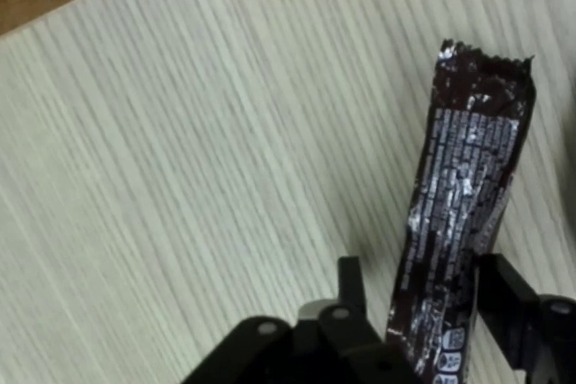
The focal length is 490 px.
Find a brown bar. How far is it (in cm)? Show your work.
Position in the image: (461, 179)
Opposite edges: (409, 209), (499, 226)
Size in the image = √((499 − 409)² + (226 − 209)²) = 92 px
Actual size ≈ 3.0 cm
Distance from the camera = focal length × actual size / size in the image = 490 × 3.0 / 92 = 16.0 cm
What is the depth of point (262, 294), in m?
0.197
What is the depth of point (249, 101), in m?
0.175
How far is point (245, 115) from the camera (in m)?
0.177
